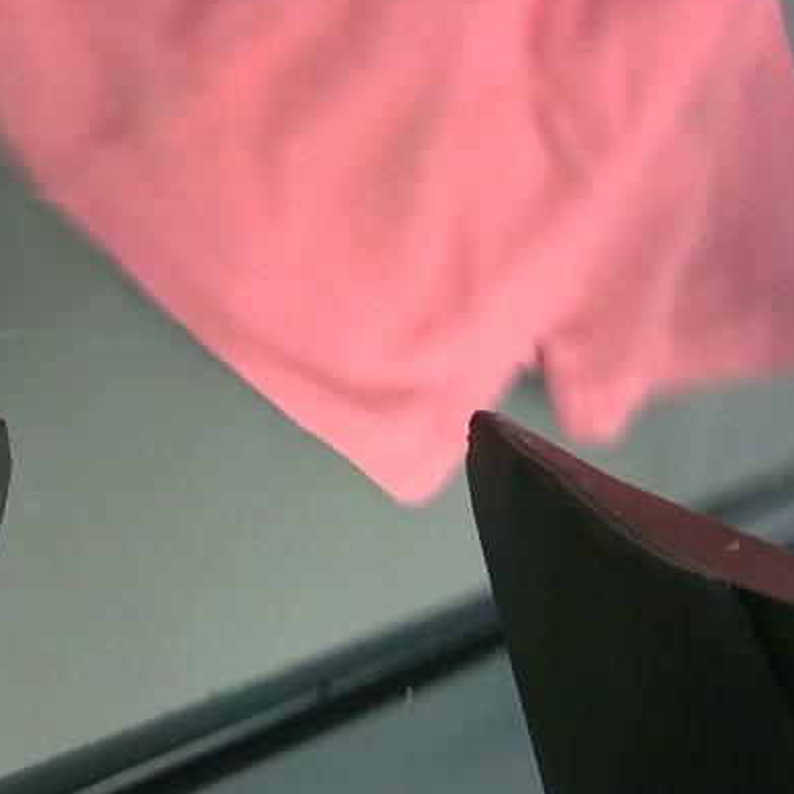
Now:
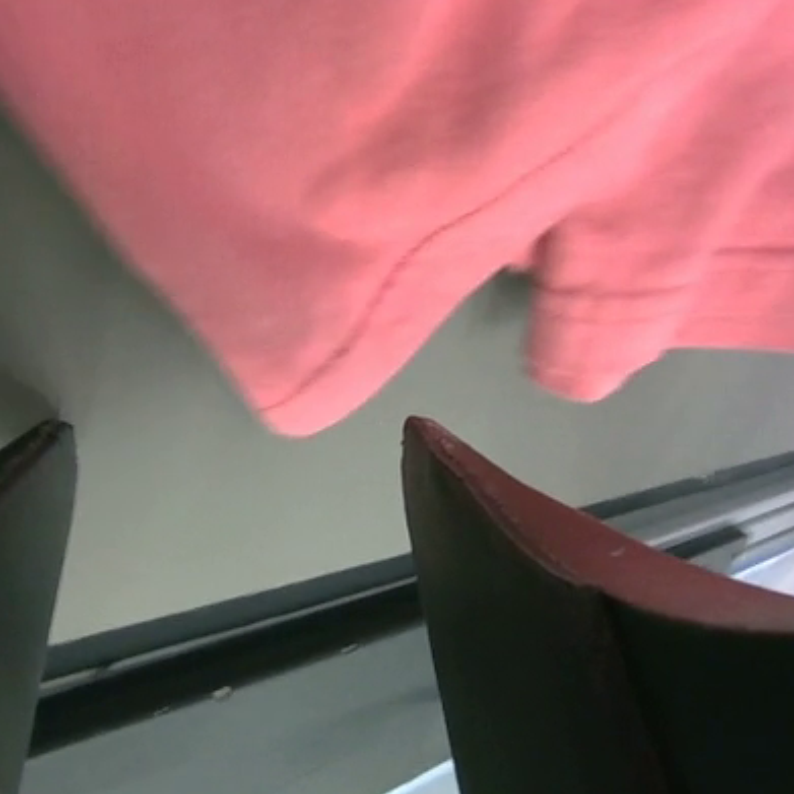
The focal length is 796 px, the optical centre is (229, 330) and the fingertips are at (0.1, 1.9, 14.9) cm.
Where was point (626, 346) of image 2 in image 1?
[619, 393]
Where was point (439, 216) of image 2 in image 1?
[461, 352]
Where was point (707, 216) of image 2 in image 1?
[648, 302]
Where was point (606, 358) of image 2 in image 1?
[608, 405]
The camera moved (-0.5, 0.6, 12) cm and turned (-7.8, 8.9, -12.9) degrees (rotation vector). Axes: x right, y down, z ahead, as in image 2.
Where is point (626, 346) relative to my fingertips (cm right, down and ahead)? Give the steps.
Match in image 1: (619, 393)
Lens distortion: small
Corrected for the turn = (619, 393) rotated by (7.8, -8.9, 12.9) degrees = (464, 351)
Disparity in x = 464 - 626 = -162 px
Pixels from centre = 464 - 229 = 235 px
Depth = (focal length · move right - pixels from centre · move ahead) / disparity = (796 · (-0.5) - 235 · 12) / (-162) = (-398 - 2820) / (-162) = -3218 / (-162) = 19.9 cm
Right of the camera = (x - centre x) · depth / focal length = (626 - 229) · 19.9 / 796 = 9.9 cm
Down from the camera = (y - centre y) · depth / focal length = (346 - 330) · 19.9 / 796 = 0.4 cm
Offset = (right, down, depth) - fingertips = (9.9, 0.4, 19.9) - (0.1, 1.9, 14.9) = (9.8, -1.5, 5.0) cm
Between the fingers? no
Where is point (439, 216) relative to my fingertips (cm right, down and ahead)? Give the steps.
Match in image 1: (461, 352)
Lens distortion: small
Corrected for the turn = (461, 352) rotated by (7.8, -8.9, 12.9) degrees = (334, 281)
Disparity in x = 334 - 439 = -105 px
Pixels from centre = 334 - 229 = 105 px
Depth = (focal length · move right - pixels from centre · move ahead) / disparity = (796 · (-0.5) - 105 · 12) / (-105) = (-398 - 1260) / (-105) = -1658 / (-105) = 15.8 cm
Right of the camera = (x - centre x) · depth / focal length = (439 - 229) · 15.8 / 796 = 4.2 cm
Down from the camera = (y - centre y) · depth / focal length = (216 - 330) · 15.8 / 796 = -2.3 cm
Offset = (right, down, depth) - fingertips = (4.2, -2.3, 15.8) - (0.1, 1.9, 14.9) = (4.1, -4.2, 0.9) cm
Between the fingers? no
